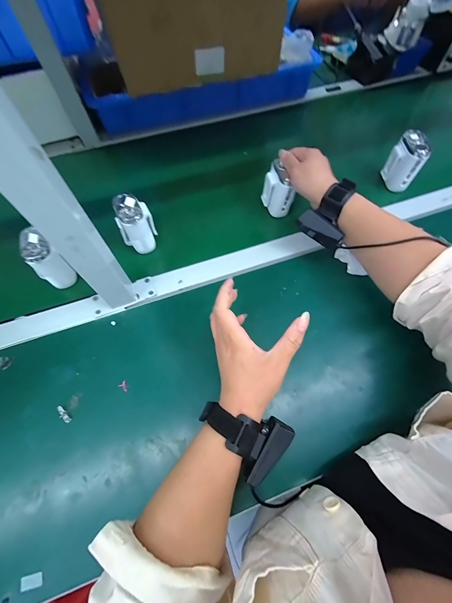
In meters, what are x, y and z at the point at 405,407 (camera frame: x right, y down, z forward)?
(0.222, 0.132, 0.319)

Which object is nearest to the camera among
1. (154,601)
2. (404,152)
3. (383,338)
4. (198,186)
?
(154,601)

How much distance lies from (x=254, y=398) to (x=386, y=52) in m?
0.91

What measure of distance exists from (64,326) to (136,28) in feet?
1.74

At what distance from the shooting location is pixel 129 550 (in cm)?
21.2

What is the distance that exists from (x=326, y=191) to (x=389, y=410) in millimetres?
318

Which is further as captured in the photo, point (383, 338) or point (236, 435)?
point (383, 338)

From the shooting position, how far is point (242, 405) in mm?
263

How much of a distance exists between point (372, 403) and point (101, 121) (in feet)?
2.46

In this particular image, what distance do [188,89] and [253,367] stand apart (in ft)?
2.09

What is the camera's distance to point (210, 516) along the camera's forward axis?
24.5cm

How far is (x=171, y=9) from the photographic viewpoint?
446mm

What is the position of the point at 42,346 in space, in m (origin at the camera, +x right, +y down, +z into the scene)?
(-0.271, 0.067, 0.380)

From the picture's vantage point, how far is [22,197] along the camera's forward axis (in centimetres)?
21.4

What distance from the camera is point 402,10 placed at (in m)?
0.63

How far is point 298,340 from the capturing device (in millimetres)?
259

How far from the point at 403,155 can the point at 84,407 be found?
66.5 centimetres

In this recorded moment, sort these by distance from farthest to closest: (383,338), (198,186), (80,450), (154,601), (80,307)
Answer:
1. (198,186)
2. (80,307)
3. (383,338)
4. (80,450)
5. (154,601)

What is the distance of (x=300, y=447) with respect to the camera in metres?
0.32

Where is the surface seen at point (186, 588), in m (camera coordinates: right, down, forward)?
(-0.032, 0.233, 0.209)

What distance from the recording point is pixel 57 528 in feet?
0.92

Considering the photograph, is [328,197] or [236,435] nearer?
[236,435]

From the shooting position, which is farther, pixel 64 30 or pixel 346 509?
pixel 64 30
